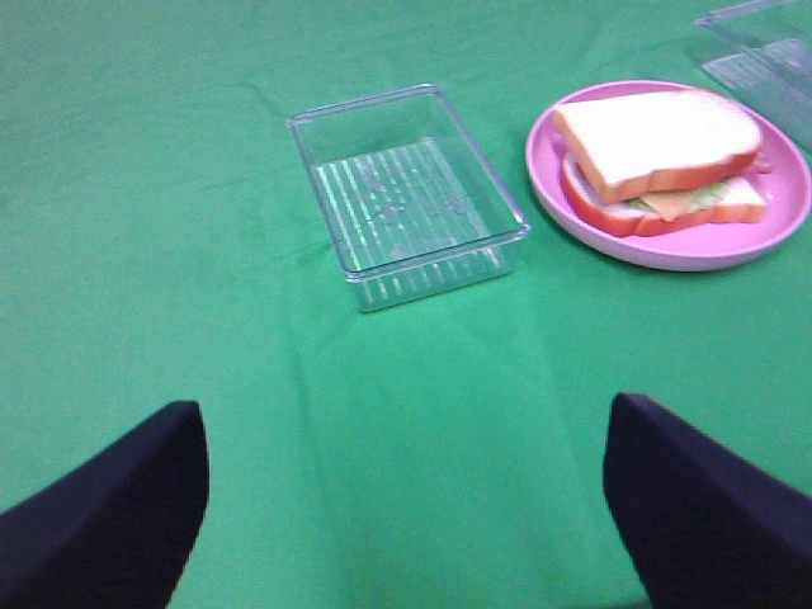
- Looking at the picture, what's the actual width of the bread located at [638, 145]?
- 136 mm
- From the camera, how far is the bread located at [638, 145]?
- 469 mm
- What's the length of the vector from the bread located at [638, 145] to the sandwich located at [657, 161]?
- 22 mm
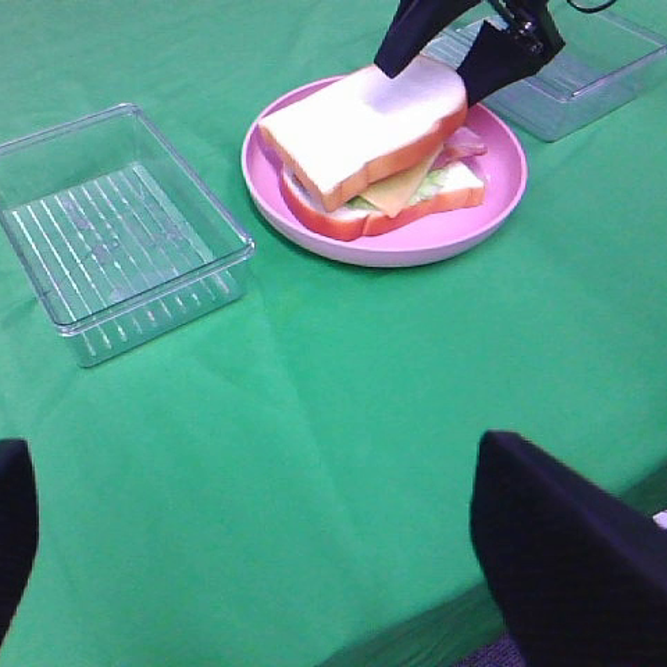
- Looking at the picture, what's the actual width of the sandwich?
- 138 mm
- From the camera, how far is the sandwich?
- 477 mm
